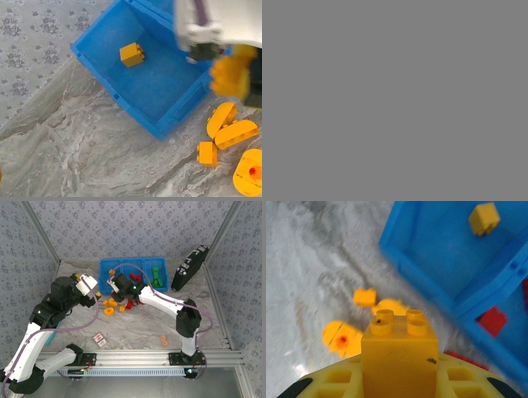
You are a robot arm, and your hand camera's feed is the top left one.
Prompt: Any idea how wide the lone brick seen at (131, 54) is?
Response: Looks like 4.8 centimeters.

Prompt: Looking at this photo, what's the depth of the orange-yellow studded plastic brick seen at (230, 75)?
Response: Close to 24.0 centimeters.

